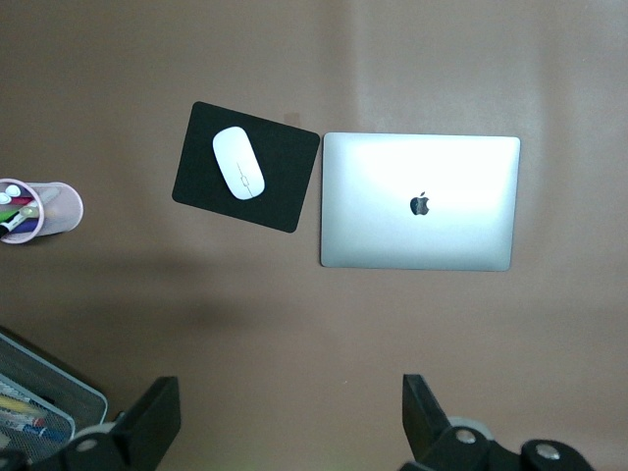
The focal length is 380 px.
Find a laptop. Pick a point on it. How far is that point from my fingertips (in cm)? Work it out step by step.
Where the fingertips would meet: at (293, 383), depth ≈ 16.4 cm
Laptop: at (415, 201), depth ≈ 59.6 cm
Ahead = object depth - fingertip depth = 59.6 - 16.4 = 43.2 cm
Right of the fingertips ≈ 16.5 cm
Down from the fingertips ≈ -12.2 cm
Straight-line distance = sqrt(ahead^2 + right^2 + down^2) = sqrt(43.2^2 + 16.5^2 + (-12.2)^2) = 47.8 cm
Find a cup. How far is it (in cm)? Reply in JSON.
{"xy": [60, 203], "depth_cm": 58.3}
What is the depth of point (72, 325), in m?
0.65
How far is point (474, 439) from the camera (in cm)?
10.2
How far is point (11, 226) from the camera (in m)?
0.53
